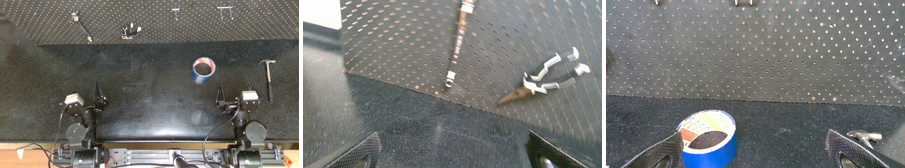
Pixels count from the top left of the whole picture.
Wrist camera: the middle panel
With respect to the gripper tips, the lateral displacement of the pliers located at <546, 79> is 19.2 cm right.
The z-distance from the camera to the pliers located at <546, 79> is 32.1 cm.
